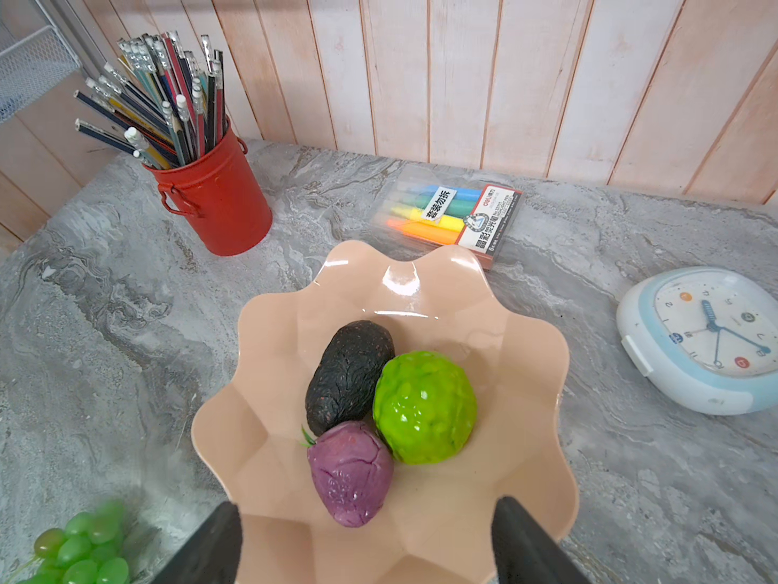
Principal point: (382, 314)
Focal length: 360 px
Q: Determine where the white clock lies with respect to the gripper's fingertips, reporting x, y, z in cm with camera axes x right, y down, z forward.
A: (24.5, -3.4, 15.4)
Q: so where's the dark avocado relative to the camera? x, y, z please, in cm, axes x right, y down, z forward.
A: (-0.1, 2.5, 26.3)
